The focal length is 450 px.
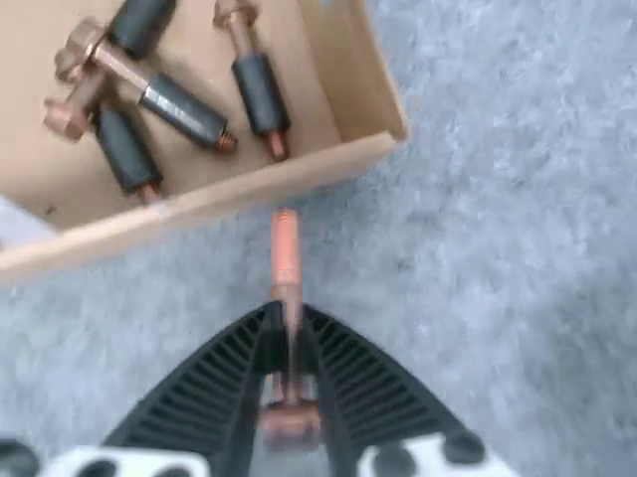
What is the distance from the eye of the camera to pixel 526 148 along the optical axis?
23.1 centimetres

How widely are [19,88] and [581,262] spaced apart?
0.934 feet

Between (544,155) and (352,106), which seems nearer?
(352,106)

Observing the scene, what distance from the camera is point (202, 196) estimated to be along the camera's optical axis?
0.479 feet

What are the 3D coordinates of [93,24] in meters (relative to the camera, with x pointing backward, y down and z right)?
(-0.178, -0.085, -0.089)

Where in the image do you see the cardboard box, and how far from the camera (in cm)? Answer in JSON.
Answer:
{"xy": [350, 88], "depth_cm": 18.9}

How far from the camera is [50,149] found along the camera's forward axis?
205mm

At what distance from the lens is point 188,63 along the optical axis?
0.213 metres

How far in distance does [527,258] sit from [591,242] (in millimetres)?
36

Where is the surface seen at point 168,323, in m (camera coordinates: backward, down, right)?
(-0.210, 0.040, -0.069)

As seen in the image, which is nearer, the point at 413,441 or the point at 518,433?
the point at 413,441

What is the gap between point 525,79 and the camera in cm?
23.2

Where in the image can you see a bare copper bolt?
[286,249]

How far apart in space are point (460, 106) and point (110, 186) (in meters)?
0.174

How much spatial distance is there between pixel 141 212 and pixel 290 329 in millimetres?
63

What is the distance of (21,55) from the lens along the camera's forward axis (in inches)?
8.08

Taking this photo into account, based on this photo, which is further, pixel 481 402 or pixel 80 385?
pixel 481 402

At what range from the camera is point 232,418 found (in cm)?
8.9

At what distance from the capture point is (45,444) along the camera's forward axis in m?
0.202
